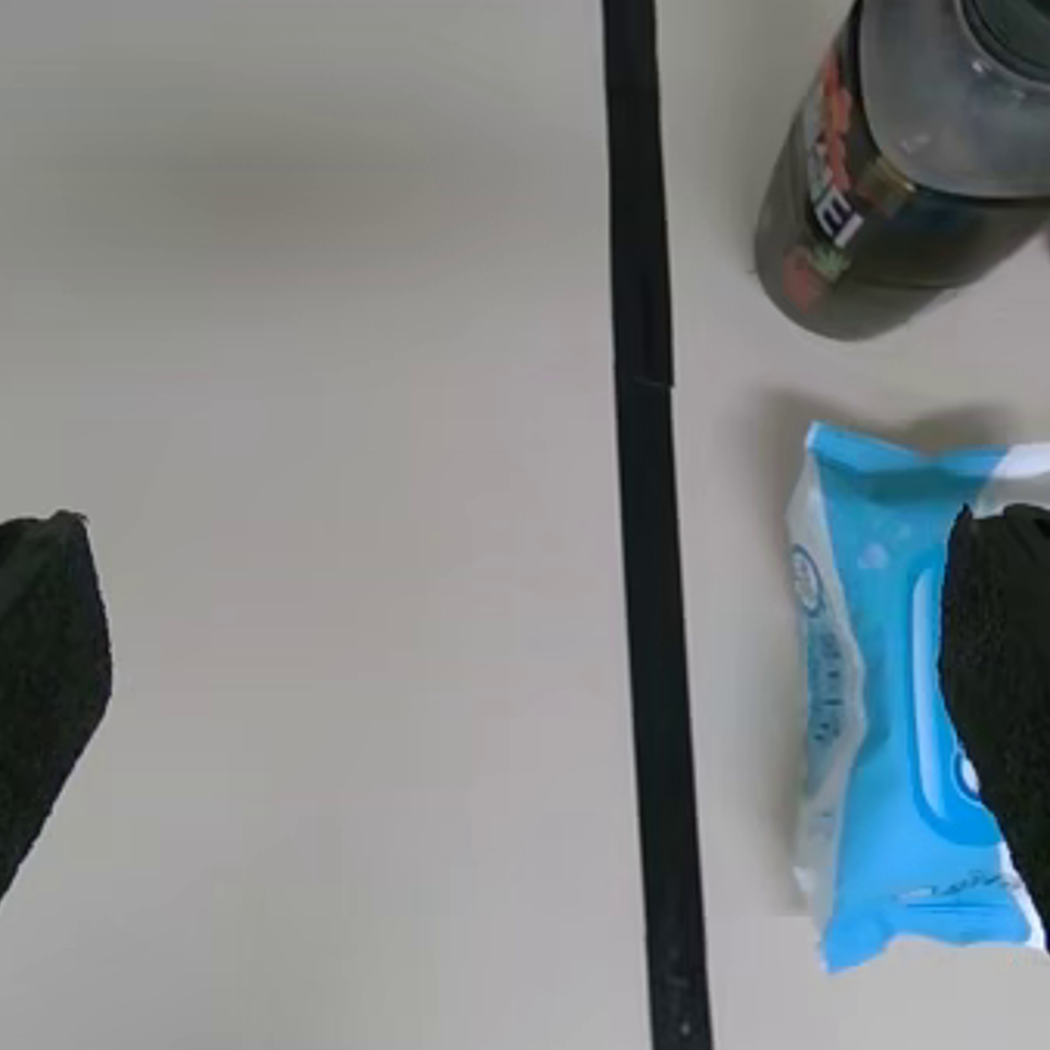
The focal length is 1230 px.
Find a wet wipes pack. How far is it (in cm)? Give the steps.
Position in the image: (902, 855)
Edges: (901, 933), (944, 453)
Size in pixels = sqrt((944 - 901)**2 + (933 - 453)**2) = 482 px
True size ~ 13.9 cm
Depth = focal length * true size / size in pixels = 1230 * 13.9 / 482 = 35.5 cm
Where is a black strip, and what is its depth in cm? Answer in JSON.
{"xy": [641, 265], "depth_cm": 40.7}
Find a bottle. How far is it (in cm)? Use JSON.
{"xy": [958, 119], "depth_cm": 28.3}
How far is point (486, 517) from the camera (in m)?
0.382
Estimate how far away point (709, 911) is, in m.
0.363
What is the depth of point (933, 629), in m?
0.333
